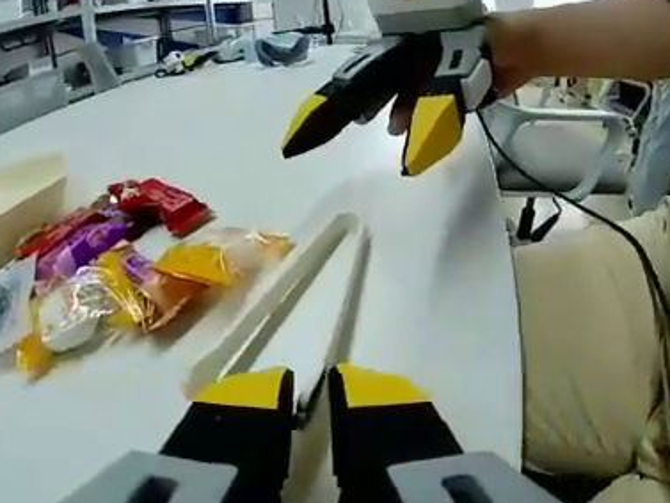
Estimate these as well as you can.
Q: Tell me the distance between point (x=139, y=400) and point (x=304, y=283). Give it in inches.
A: Approximately 3.8 inches.
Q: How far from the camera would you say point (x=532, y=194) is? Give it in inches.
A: Approximately 33.4 inches.
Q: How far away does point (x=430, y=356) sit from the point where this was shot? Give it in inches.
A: Approximately 5.7 inches.
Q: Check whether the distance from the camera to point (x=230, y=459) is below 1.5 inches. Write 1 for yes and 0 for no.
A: 0
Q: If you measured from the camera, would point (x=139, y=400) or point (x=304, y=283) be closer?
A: Point (x=139, y=400).
